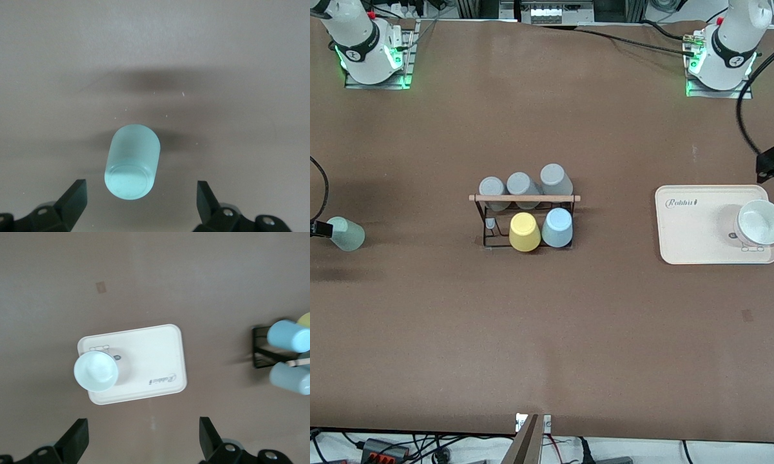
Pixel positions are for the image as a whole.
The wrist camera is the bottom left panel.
From the hand's current position, the white cup at (95, 371) is to the left.
Projected onto the approach axis, the distance from the fingertips to the light blue cup at (288, 334) comes to 292 millimeters.
Relative to my fingers, the light blue cup at (288, 334) is on my right.
To line the gripper up with the tray at (155, 353), it should move 6 millimeters to the right and 16 millimeters up.
The along-axis distance from the fingertips to the white cup at (95, 371) works out to 390 millimeters.
